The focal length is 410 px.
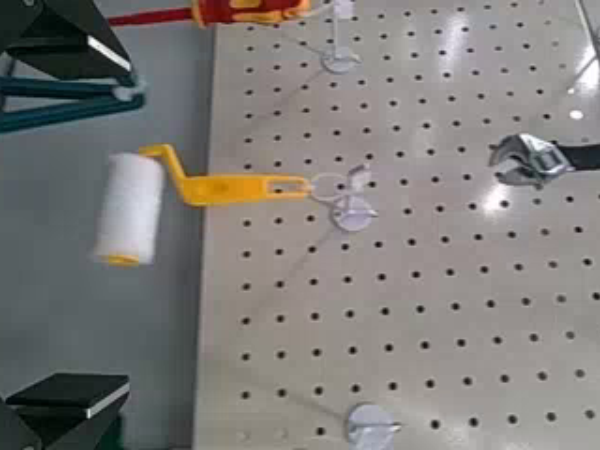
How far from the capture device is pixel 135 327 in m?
0.382

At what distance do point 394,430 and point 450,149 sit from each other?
0.816ft

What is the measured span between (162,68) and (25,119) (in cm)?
24.4

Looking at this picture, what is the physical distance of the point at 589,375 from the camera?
294 millimetres

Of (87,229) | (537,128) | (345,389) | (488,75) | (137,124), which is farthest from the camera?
(137,124)

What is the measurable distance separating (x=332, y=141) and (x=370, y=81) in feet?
0.261

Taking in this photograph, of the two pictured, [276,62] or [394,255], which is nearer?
[394,255]

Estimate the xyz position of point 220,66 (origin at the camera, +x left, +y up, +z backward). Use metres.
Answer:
(0.084, 0.170, -0.440)

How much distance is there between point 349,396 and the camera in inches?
12.25

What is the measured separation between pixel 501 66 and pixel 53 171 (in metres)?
0.485

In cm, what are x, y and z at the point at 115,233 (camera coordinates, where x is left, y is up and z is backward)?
(12.7, -0.6, -28.8)

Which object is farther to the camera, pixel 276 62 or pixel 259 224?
pixel 276 62

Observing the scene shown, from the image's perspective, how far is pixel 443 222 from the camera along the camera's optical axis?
0.349 m

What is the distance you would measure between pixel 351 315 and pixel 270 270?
7.9 centimetres

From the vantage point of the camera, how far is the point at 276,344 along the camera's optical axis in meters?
0.332

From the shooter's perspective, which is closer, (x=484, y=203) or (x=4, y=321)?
(x=484, y=203)

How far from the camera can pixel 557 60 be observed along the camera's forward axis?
392mm

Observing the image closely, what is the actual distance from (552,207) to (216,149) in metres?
0.315

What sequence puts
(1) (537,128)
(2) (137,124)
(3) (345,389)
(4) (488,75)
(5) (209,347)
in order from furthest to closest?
(2) (137,124) → (4) (488,75) → (1) (537,128) → (5) (209,347) → (3) (345,389)

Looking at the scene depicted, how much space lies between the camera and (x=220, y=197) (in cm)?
30.1

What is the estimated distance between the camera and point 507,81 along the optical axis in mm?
391

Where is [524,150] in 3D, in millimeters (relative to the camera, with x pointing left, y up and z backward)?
(-153, 51, -266)

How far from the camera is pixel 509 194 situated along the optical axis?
35.1cm
